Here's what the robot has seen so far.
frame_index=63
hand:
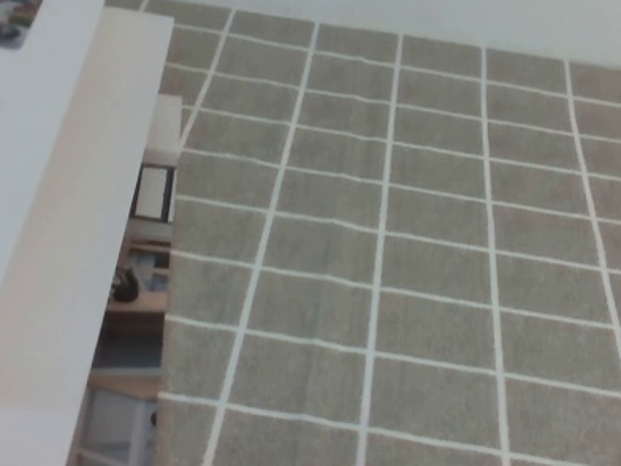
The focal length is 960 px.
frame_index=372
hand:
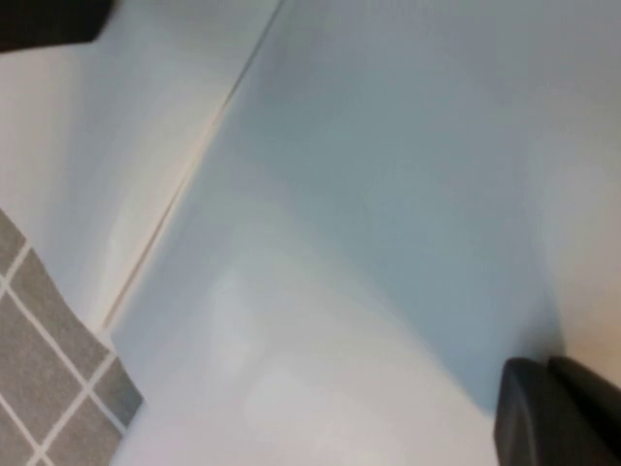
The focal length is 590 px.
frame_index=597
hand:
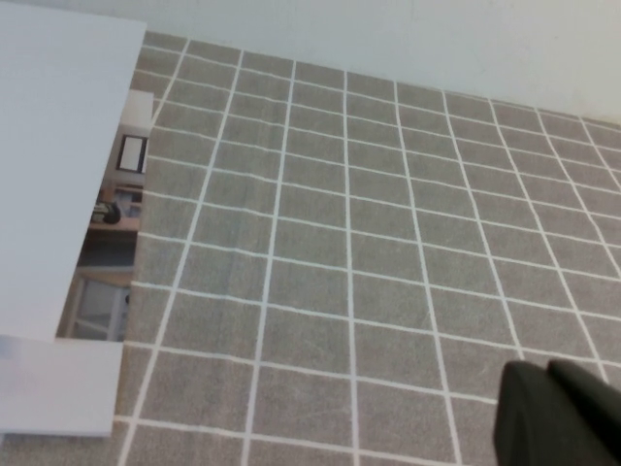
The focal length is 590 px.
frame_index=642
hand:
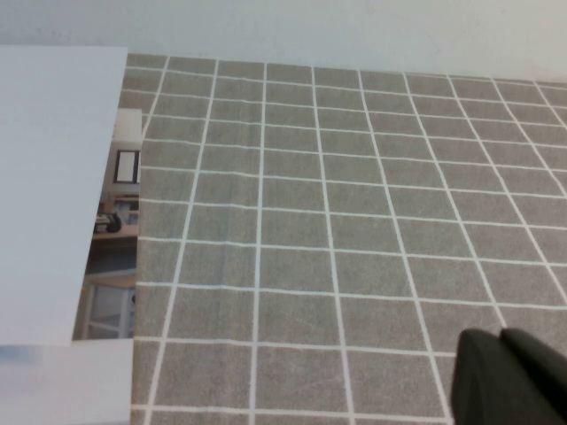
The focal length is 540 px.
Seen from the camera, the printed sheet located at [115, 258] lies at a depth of 31.9 cm.
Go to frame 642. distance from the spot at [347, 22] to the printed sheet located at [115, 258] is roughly 34.4 cm
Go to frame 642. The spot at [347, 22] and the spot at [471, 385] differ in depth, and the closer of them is the spot at [471, 385].
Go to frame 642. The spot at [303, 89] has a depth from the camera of 52.0 cm.
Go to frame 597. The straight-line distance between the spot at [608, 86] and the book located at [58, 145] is 50.3 cm.
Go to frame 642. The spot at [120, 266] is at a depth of 31.4 cm.
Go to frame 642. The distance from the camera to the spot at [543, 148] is 48.4 cm.
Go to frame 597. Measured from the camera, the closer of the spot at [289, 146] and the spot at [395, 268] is the spot at [395, 268].
